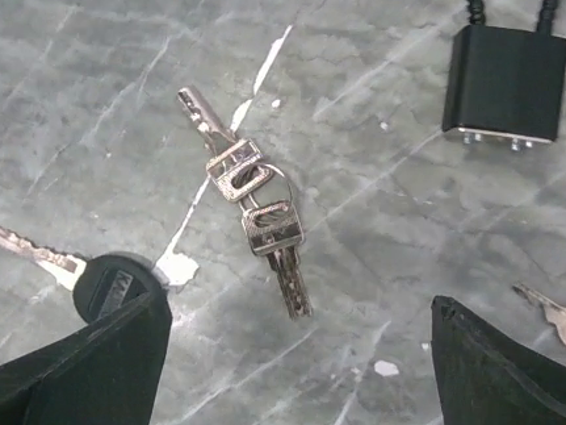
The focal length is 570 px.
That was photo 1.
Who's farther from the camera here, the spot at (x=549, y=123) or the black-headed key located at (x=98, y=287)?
the black-headed key located at (x=98, y=287)

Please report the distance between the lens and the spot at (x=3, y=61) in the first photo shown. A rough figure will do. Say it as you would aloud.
one hundred ninety-eight millimetres

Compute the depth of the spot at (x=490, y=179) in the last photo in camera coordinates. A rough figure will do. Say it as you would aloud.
one hundred eighty-six millimetres

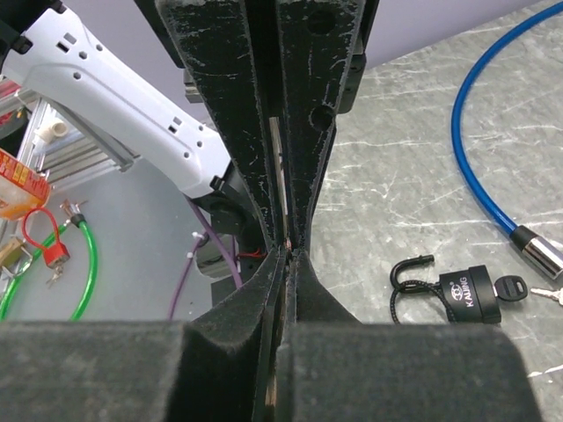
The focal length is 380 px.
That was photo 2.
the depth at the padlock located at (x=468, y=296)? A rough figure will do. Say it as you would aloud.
three hundred sixty-five millimetres

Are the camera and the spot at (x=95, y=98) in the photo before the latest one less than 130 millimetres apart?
no

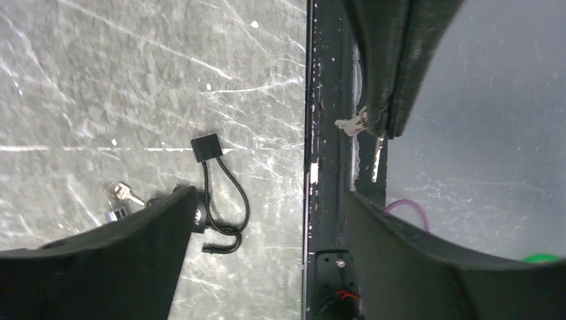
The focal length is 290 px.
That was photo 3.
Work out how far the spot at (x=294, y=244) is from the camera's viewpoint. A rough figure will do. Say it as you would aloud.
four hundred twenty-four millimetres

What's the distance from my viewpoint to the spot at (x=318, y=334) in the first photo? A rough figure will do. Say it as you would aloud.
one hundred ninety-four millimetres

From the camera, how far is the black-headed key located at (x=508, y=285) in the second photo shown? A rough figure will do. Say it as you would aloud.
three hundred sixty-four millimetres

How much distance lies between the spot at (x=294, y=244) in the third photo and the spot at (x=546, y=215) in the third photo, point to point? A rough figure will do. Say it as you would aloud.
four hundred forty-five millimetres

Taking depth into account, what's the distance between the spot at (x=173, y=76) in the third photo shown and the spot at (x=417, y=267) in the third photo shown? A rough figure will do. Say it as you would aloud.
three hundred eighty-two millimetres

